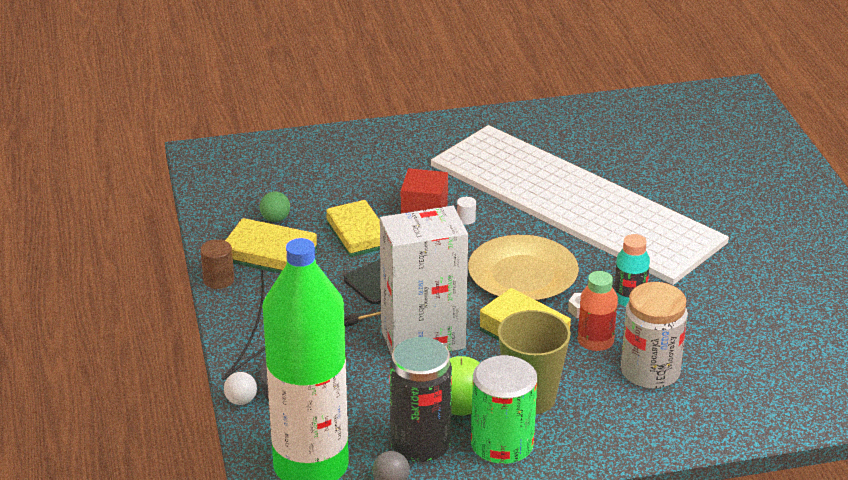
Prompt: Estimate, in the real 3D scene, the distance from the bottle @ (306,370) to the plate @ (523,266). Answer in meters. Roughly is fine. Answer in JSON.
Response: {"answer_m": 0.5}

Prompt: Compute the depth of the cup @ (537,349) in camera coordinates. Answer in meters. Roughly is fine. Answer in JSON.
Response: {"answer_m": 2.1}

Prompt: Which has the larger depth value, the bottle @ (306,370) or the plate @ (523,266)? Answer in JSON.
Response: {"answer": "plate"}

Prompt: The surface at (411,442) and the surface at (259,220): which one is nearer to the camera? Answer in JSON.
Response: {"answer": "surface at (411,442)"}

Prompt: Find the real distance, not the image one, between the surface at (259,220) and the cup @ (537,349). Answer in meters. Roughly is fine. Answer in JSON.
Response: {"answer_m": 0.5}

